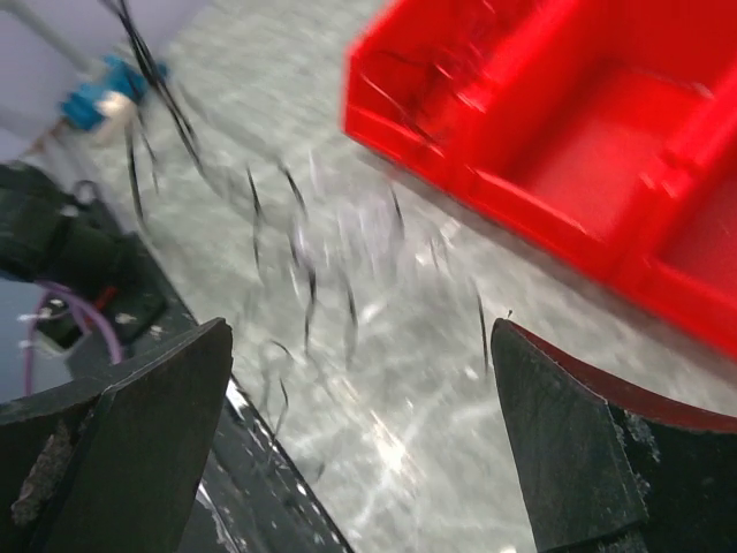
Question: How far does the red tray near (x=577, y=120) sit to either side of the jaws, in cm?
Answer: 15.5 centimeters to the right

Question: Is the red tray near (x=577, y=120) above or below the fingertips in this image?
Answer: above

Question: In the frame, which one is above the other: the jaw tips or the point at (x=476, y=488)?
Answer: the jaw tips

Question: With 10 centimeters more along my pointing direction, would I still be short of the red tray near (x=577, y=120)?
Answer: yes

